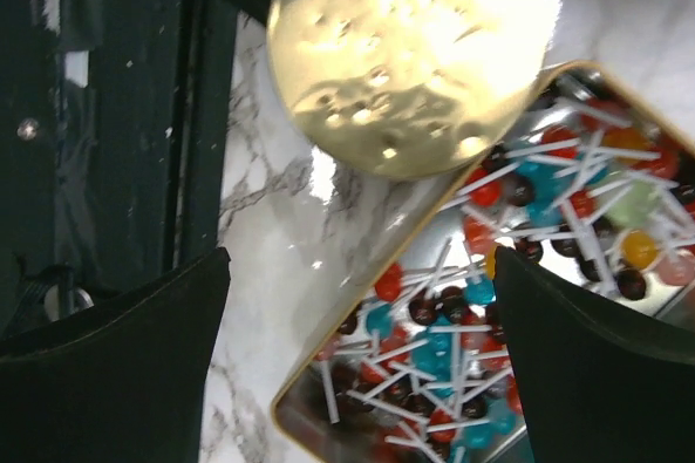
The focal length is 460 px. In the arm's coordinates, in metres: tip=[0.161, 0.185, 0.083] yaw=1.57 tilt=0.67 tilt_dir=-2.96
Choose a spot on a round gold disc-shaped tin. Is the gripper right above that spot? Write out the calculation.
Round gold disc-shaped tin: pixel (410, 32)
Where the gripper would land: (386, 207)
Gap right in the picture ≈ 0.016 m
Gap up in the picture ≈ 0.069 m
Picture right, in the arm's axes = (cos(yaw), sin(yaw)) = (cos(1.57), sin(1.57)) = (0.001, 1.000)
Picture up, in the arm's axes = (-sin(yaw), cos(yaw)) = (-1.000, 0.001)
Move = gap right * picture right + gap up * picture up = 0.016 * (0.001, 1.000) + 0.069 * (-1.000, 0.001) = (-0.069, 0.016) m
New position = tip + move = (0.161, 0.185) + (-0.069, 0.016) = (0.092, 0.201) m
Distance to move = sqrt((-0.069)^2 + 0.016^2) = 0.071 m
Lined up (within 0.02 m)? 0.071 >= 0.02, so no
